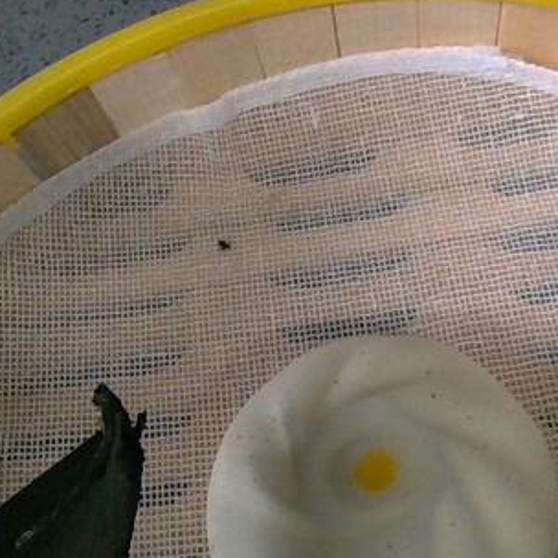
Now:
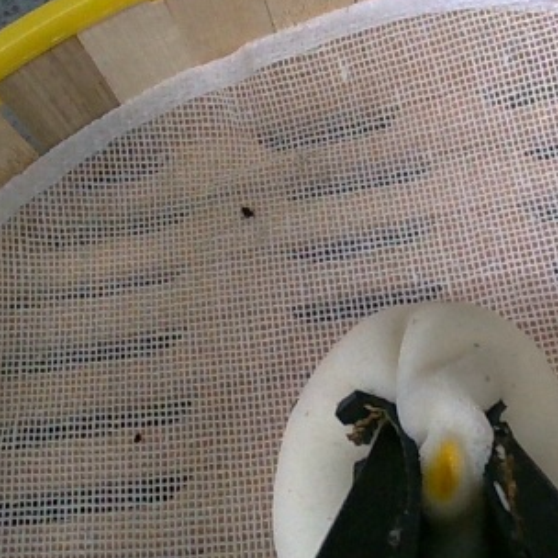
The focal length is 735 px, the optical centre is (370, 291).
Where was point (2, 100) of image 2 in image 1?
[21, 143]
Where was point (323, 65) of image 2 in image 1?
[297, 111]
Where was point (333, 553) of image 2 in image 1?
on the gripper
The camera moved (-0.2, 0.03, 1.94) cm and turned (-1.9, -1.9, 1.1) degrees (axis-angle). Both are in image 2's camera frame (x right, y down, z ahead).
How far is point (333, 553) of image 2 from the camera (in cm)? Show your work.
In image 1: it moves with the camera, so can't triangulate
Depth by eye ≈ 7.0 cm
